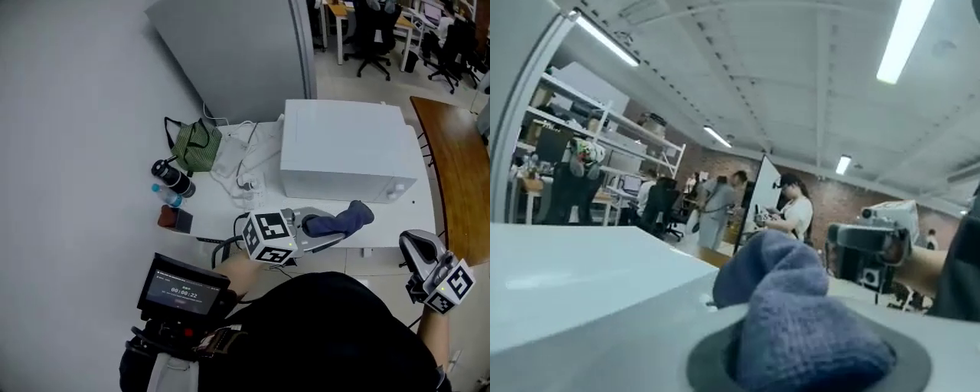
I need the actual distance from the surface at (914, 65) to the surface at (671, 80), not the on-screen one.
A. 3.5m
B. 7.6m
A
distance from camera to the surface at (627, 220)?
A. 2.7m
B. 1.4m
A
How far is the surface at (627, 220) to the surface at (798, 199)?
A. 0.6m
B. 1.2m
C. 0.3m
D. 2.5m
D
Camera distance of the surface at (867, 100)?
A. 0.7m
B. 1.7m
C. 1.1m
D. 2.7m
B
dist the surface at (930, 64) to the surface at (867, 100)?
A. 0.5m
B. 0.2m
C. 0.9m
D. 0.1m
C
How far does the camera sit from the surface at (798, 199)?
A. 7.3m
B. 15.8m
C. 1.6m
D. 3.4m
C
